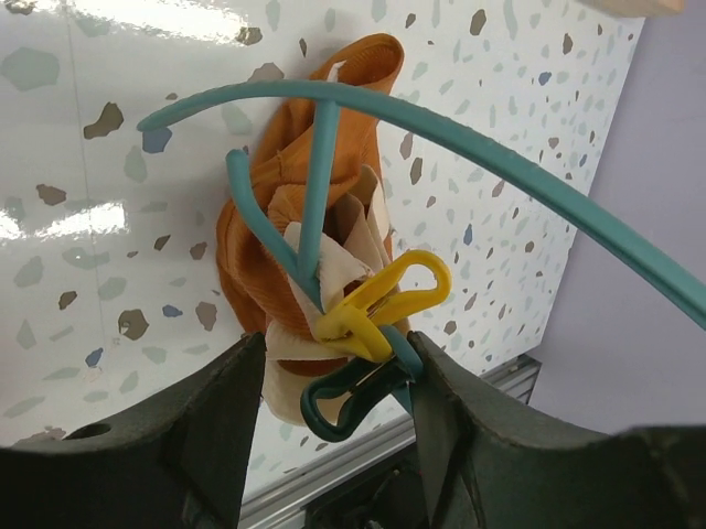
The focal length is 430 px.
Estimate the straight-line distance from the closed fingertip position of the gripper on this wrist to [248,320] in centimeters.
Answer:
13.5

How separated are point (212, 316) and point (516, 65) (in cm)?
30.8

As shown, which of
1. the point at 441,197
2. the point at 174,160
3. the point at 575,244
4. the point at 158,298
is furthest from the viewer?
the point at 575,244

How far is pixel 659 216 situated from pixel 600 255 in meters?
0.08

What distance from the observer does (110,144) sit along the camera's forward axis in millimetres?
193

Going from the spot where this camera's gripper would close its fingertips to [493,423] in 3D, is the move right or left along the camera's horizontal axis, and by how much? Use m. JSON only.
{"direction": "right", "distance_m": 0.031}

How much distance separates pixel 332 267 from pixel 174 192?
12.3cm

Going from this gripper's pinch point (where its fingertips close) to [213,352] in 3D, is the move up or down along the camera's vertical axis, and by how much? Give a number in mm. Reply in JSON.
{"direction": "down", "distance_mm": 28}

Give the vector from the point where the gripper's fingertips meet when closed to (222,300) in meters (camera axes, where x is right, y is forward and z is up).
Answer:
(-0.075, 0.112, 0.005)

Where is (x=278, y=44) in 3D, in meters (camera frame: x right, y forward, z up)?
(-0.043, 0.224, 0.117)

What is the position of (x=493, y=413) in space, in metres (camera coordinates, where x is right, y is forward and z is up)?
(0.025, 0.079, -0.027)

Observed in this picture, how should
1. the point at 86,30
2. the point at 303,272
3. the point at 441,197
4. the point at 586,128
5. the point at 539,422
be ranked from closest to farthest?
the point at 539,422 → the point at 303,272 → the point at 86,30 → the point at 441,197 → the point at 586,128

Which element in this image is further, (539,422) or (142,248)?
(142,248)

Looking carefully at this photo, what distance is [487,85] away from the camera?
339mm

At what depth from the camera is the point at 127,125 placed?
19.5cm

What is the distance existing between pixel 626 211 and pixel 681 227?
59 millimetres

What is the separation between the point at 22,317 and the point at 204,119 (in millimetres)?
126

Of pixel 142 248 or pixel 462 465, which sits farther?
pixel 142 248

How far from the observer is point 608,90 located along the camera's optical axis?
0.47m

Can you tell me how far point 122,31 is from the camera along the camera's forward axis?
0.18 m

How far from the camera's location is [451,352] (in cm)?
46.0

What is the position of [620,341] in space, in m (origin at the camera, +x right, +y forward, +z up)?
(0.328, 0.536, -0.092)

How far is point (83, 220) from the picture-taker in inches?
7.79

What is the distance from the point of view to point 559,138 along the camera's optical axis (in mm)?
438

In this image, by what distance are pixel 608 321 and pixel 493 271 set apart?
8.23 inches

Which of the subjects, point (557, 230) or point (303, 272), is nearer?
point (303, 272)

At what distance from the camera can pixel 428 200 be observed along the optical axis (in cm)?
34.5
